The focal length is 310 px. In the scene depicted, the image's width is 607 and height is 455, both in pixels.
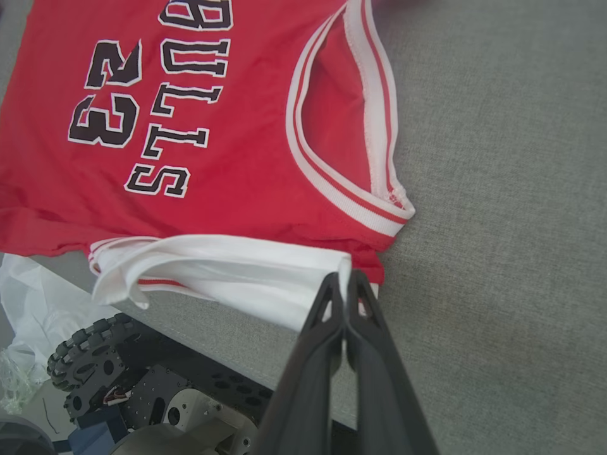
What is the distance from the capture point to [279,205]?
0.600 ft

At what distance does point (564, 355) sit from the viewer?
125 mm

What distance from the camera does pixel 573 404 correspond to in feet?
0.40

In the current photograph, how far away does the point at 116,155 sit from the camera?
0.798 feet

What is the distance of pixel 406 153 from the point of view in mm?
167

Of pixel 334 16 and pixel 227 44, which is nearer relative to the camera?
pixel 334 16

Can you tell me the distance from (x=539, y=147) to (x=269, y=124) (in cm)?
14.7

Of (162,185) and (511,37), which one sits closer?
(511,37)

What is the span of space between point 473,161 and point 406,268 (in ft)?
0.21

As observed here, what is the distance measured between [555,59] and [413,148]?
3.22 inches

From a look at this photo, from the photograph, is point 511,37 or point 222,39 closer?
point 511,37

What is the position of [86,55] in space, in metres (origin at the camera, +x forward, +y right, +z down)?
(0.288, -0.181, -0.143)

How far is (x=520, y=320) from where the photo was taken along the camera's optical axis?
0.441 ft

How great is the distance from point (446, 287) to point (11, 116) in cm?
39.2

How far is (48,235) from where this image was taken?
24.5 centimetres

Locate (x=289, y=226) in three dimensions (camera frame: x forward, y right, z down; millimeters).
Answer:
(176, -8, 0)

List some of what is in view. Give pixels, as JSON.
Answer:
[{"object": "white bag", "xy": [36, 304]}]

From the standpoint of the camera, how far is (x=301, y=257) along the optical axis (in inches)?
4.85
